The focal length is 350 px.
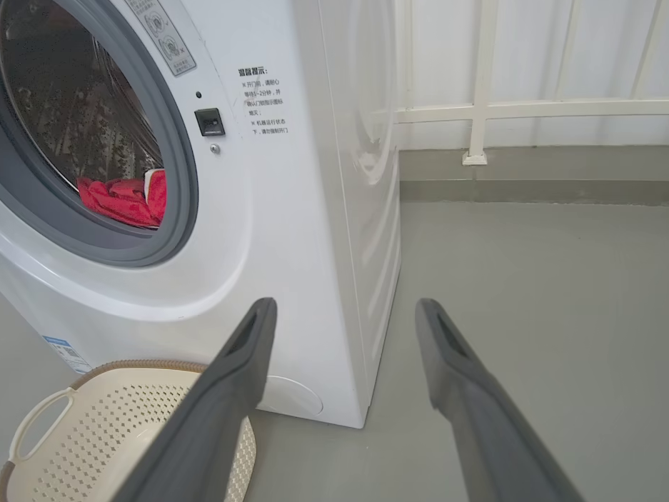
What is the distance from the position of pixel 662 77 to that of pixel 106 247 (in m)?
1.224

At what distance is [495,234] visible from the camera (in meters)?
0.843

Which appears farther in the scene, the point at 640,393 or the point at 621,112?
the point at 621,112

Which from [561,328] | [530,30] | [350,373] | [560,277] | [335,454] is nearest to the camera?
[350,373]

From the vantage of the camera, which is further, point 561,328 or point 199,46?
point 561,328

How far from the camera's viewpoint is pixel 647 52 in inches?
30.62

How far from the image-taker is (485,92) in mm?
883

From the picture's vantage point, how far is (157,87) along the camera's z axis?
275mm

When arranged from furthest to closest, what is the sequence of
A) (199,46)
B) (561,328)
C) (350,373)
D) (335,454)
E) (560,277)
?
(560,277)
(561,328)
(335,454)
(350,373)
(199,46)

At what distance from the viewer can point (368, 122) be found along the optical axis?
0.393m

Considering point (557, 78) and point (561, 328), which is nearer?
point (561, 328)

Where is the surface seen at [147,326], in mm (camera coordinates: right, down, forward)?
(-255, 104, 470)

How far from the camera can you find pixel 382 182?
492mm

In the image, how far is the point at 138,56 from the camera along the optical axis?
0.866ft

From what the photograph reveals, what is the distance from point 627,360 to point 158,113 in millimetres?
709

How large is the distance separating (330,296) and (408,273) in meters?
0.467

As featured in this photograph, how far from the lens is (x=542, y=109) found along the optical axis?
897 millimetres

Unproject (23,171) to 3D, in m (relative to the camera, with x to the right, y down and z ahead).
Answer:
(-0.391, -0.100, 0.423)

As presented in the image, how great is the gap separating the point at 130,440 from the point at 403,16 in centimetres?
106.3

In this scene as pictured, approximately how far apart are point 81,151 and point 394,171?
0.488 m

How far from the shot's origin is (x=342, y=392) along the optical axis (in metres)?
0.431

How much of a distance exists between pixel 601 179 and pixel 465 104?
1.276 feet

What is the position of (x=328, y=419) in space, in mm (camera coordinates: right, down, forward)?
(-9, 237, 484)
